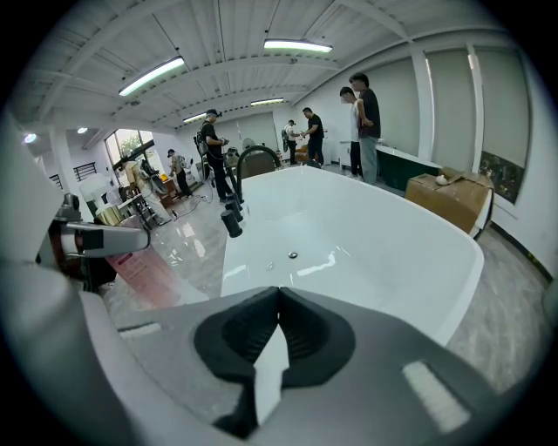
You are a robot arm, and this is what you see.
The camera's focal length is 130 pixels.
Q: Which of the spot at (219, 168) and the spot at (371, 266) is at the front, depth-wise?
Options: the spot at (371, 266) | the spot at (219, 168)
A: the spot at (371, 266)
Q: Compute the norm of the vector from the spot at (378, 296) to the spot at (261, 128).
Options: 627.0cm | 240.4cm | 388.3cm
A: 627.0cm
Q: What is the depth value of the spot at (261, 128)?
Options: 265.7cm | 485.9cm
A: 485.9cm
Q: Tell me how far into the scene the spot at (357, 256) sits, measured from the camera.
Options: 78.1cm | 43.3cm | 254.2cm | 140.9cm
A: 78.1cm
